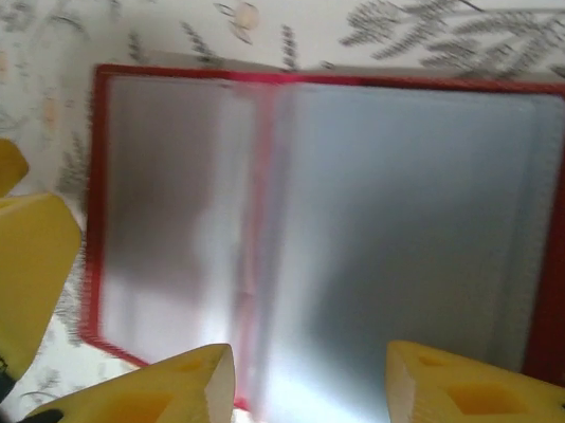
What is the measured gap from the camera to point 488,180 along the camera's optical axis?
0.274 feet

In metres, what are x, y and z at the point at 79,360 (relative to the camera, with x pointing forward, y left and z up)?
(0.206, 0.098, -0.072)

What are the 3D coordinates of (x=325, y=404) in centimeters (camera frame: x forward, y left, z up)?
(11.1, -1.2, -5.2)

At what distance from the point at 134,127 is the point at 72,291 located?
101 mm

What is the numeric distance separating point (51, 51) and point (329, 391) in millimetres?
190

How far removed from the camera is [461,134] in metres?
0.085

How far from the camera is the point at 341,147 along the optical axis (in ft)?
0.335

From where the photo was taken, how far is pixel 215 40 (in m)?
0.131

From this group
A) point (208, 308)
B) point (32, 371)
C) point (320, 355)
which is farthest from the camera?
point (32, 371)

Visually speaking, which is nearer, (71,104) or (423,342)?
(423,342)

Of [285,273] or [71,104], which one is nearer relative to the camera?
[285,273]

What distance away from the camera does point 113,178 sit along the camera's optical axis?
15.6cm

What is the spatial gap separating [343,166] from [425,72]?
29 mm

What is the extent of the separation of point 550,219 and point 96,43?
0.174 m

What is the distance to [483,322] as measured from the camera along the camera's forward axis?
87mm

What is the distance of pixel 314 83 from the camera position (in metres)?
0.108

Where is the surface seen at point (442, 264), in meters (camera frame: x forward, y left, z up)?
(0.090, -0.036, -0.012)

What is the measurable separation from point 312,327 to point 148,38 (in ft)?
0.384

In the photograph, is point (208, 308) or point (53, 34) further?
point (53, 34)

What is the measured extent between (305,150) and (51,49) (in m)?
0.153

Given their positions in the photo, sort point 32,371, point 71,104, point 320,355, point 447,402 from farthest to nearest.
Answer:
point 32,371, point 71,104, point 320,355, point 447,402

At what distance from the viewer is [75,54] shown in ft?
0.595

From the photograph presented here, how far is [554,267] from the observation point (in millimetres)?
79
